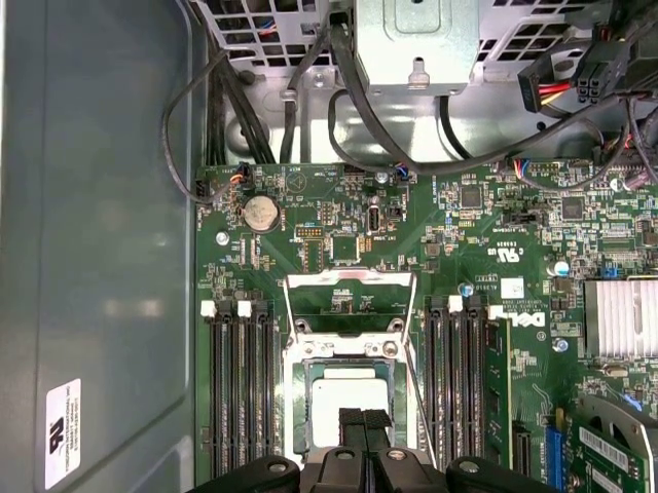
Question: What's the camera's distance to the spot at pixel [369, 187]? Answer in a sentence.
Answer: I'd say 24.0 centimeters.

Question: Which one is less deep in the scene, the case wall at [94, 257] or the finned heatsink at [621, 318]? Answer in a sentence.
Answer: The case wall is the nearer one.

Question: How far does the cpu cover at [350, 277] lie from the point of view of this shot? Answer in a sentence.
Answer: Its depth is about 23.3 centimeters.

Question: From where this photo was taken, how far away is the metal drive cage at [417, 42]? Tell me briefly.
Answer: Depth: 15.9 centimeters.

